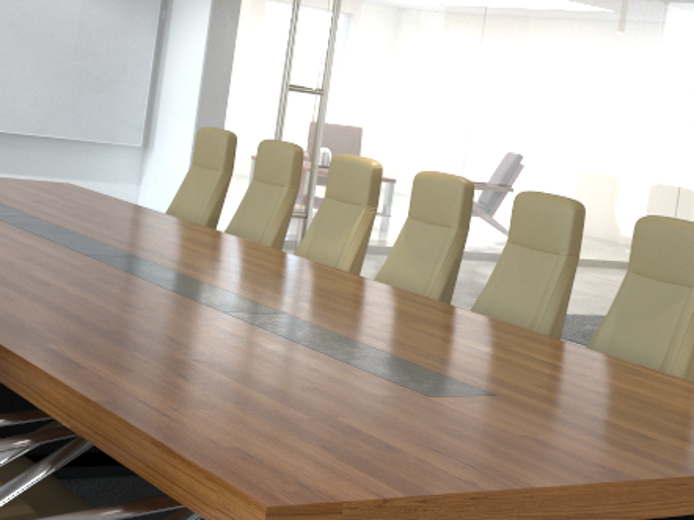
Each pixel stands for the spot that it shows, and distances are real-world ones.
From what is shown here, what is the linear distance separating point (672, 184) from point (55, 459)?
510 centimetres

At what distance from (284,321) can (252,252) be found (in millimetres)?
1948

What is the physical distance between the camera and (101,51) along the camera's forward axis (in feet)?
43.1

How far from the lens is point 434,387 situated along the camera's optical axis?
4174 mm

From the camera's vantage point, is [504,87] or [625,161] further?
[504,87]

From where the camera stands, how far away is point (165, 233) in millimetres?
7224

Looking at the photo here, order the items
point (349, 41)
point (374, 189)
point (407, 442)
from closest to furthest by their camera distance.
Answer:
point (407, 442)
point (374, 189)
point (349, 41)

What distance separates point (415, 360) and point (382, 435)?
1096 millimetres

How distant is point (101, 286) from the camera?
5226mm

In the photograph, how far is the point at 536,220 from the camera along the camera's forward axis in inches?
250

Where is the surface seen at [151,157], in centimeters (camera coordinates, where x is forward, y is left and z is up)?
(1365, 190, 100)

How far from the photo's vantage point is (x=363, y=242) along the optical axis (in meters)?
7.49

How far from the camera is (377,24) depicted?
10.6 meters

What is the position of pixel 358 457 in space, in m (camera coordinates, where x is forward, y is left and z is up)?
(3.25, -0.03, -0.45)

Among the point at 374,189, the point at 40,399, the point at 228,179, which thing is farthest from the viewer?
the point at 228,179

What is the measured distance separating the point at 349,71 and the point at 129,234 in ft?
14.0

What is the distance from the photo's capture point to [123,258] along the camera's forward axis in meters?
6.07

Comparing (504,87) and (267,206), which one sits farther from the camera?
(504,87)

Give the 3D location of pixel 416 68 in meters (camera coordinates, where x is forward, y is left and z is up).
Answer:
(10.13, -0.51, 1.40)

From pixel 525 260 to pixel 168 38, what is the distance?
7.85 metres

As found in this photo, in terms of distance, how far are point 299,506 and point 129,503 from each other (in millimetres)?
602

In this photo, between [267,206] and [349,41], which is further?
[349,41]

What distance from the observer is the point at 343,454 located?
3257 mm
